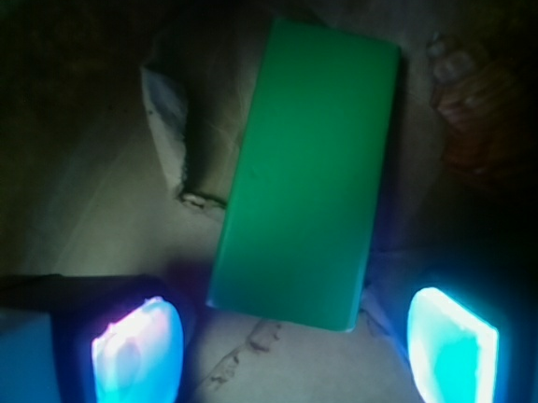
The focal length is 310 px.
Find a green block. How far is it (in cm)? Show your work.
Position in the image: (293, 249)
Opposite edges: (280, 319), (334, 29)
Apparent span = √((334 - 280)² + (319 - 29)²) = 295 px
Actual span ≈ 6.0 cm
Distance = focal length · actual span / apparent span = 310 · 6.0 / 295 = 6.3 cm
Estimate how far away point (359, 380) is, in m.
0.075
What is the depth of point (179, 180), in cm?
6.6
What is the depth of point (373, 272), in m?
0.074
